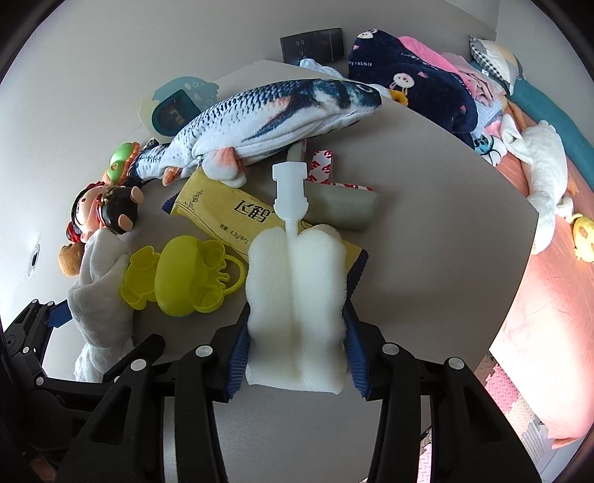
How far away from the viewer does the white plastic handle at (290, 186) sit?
10.9 cm.
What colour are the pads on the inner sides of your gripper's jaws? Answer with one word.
Blue
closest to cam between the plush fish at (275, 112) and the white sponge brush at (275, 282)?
The white sponge brush.
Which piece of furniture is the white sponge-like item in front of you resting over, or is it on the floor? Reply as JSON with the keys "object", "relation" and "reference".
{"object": "white sponge-like item", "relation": "over", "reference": "table"}
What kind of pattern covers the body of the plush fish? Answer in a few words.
Realistic printed fish scales
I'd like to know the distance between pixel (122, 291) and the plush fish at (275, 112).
14.9 cm.
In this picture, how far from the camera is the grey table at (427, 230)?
14.1 cm.
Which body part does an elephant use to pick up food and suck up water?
An elephant uses its trunk to pick up food and suck up water.
